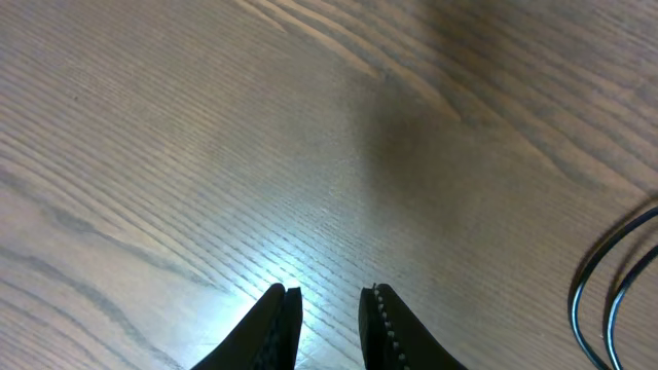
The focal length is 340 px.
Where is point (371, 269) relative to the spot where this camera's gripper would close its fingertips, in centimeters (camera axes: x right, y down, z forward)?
(2.8, 2.4, 13.4)

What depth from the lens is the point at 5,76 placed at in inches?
9.78

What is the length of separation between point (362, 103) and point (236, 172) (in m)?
0.100

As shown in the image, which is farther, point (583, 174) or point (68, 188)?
point (68, 188)

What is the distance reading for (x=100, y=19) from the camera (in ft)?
0.802

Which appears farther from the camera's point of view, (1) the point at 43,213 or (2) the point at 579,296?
(1) the point at 43,213

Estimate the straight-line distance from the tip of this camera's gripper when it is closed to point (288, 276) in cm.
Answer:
14.4

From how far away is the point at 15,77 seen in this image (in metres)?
0.248

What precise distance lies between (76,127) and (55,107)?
0.076 ft

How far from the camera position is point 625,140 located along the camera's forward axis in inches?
8.59

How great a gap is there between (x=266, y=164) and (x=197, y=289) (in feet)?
0.333

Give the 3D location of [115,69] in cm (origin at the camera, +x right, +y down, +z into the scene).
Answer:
(-15.9, -8.5, 24.3)

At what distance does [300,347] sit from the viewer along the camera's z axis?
231 millimetres

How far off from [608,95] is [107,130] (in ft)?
1.146

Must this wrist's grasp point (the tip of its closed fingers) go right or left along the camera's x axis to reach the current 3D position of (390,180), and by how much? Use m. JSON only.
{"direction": "right", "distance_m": 0.041}

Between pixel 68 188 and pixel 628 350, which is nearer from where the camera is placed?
pixel 628 350

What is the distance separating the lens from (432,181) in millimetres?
227

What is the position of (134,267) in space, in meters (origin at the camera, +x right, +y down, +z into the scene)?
(-0.143, 0.060, 0.240)

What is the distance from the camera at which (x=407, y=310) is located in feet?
0.249

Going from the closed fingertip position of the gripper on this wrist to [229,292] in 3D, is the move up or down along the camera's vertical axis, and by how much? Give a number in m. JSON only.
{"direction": "down", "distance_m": 0.042}

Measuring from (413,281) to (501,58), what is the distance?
16.2 cm

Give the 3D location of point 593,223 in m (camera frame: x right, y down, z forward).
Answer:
(0.173, 0.025, 0.219)

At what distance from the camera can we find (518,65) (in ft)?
0.734

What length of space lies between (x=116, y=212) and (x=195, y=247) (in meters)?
0.065

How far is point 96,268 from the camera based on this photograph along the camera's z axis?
9.53 inches
